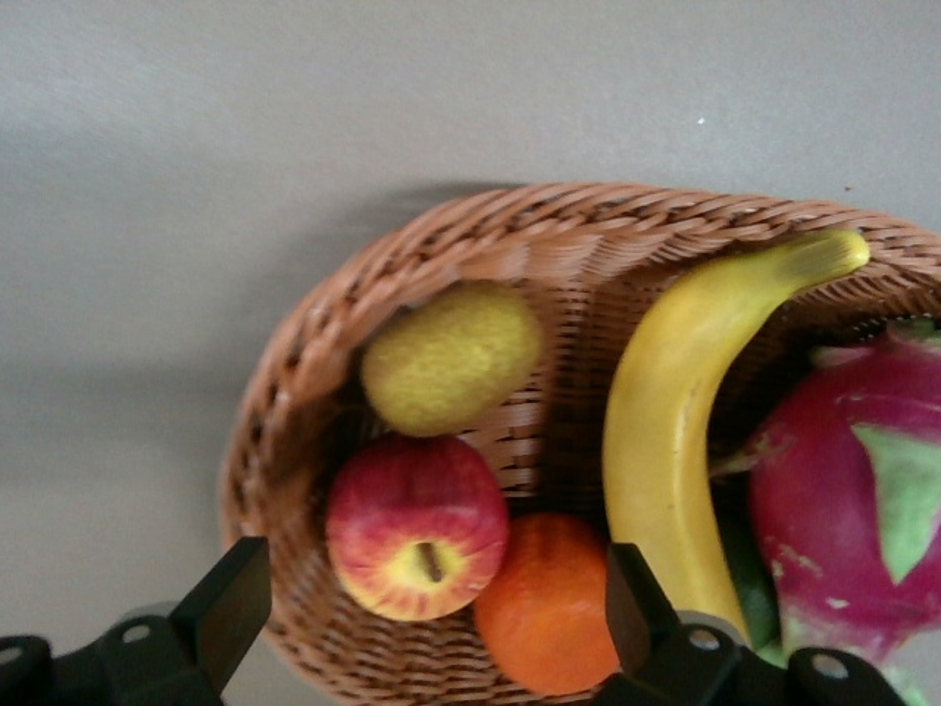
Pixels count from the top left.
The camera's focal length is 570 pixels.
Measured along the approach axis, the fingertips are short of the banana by 2 inches.
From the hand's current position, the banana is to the right.
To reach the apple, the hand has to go left.
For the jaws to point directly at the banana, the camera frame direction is up.
